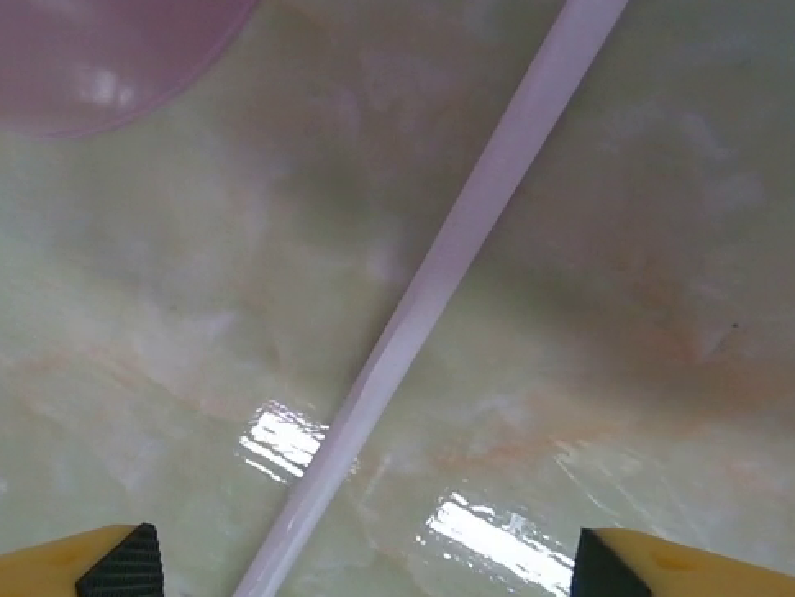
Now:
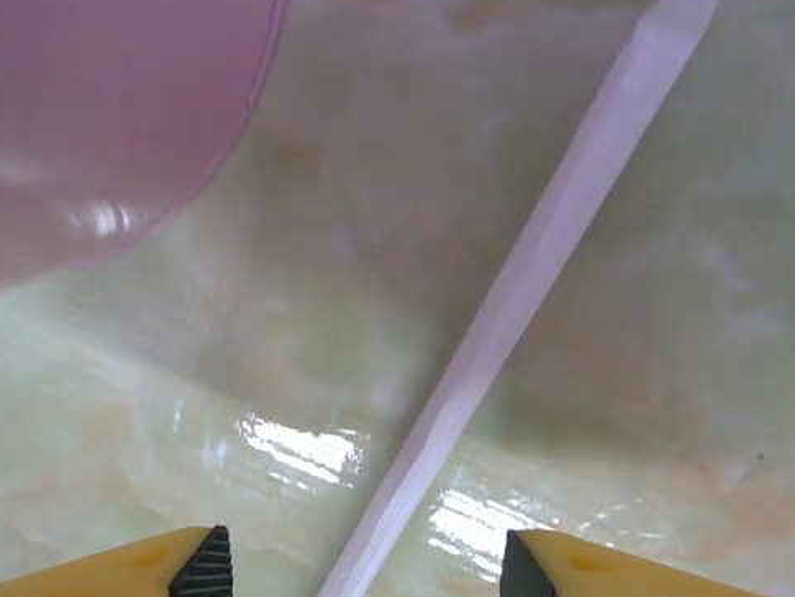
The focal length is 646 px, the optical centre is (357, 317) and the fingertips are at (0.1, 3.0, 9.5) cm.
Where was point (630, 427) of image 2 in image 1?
[611, 294]
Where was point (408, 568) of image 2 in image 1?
[395, 442]
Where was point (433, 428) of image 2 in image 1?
[419, 301]
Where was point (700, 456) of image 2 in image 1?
[678, 325]
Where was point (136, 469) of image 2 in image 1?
[145, 342]
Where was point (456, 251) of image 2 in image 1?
[451, 117]
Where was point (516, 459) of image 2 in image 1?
[499, 329]
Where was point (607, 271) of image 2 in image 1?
[592, 136]
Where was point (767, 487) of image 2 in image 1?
[741, 357]
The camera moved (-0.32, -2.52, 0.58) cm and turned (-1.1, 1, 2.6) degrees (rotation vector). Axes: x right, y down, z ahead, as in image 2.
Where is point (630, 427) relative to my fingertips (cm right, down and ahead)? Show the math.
In image 1: (611, 294)
Lens distortion: small
Without the rotation = (611, 294) rotated by (1.1, -1, -2.6) degrees = (597, 271)
Disparity in y = 271 - 427 = -156 px
Pixels from centre = 271 - 317 = -46 px
Depth = (focal length * move down - pixels from centre * move ahead) / disparity = (646 * (-2.52) - (-46) * 0.58) / (-156) = (-1627.92 - (-26.68)) / (-156) = -1601.24 / (-156) = 10.3 cm
Right of the camera = (x - centre x) * depth / focal length = (630 - 357) * 10.3 / 646 = 4.4 cm
Down from the camera = (y - centre y) * depth / focal length = (427 - 317) * 10.3 / 646 = 1.8 cm
Offset = (right, down, depth) - fingertips = (4.4, 1.8, 10.3) - (0.1, 3.0, 9.5) = (4.3, -1.2, 0.8) cm
Between the fingers? maybe
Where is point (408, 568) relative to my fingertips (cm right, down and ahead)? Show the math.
In image 1: (395, 442)
Lens distortion: small
Without the rotation = (395, 442) rotated by (1.1, -1, -2.6) degrees = (389, 427)
Disparity in y = 427 - 568 = -141 px
Pixels from centre = 427 - 317 = 110 px
Depth = (focal length * move down - pixels from centre * move ahead) / disparity = (646 * (-2.52) - 110 * 0.58) / (-141) = (-1627.92 - 63.8) / (-141) = -1691.72 / (-141) = 12.0 cm
Right of the camera = (x - centre x) * depth / focal length = (408 - 357) * 12.0 / 646 = 0.9 cm
Down from the camera = (y - centre y) * depth / focal length = (568 - 317) * 12.0 / 646 = 4.7 cm
Offset = (right, down, depth) - fingertips = (0.9, 4.7, 12.0) - (0.1, 3.0, 9.5) = (0.8, 1.7, 2.5) cm
Between the fingers? no
